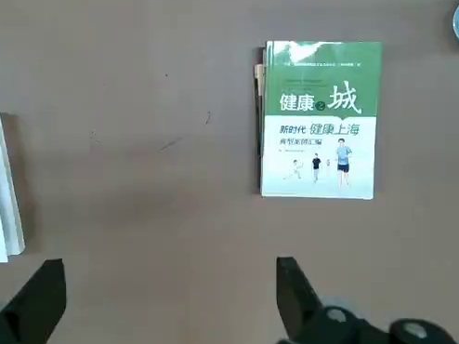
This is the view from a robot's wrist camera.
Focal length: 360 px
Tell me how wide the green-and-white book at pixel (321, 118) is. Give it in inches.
Best guess: 7.0 in.
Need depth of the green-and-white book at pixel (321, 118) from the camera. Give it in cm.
The camera is 55.0 cm from the green-and-white book at pixel (321, 118).
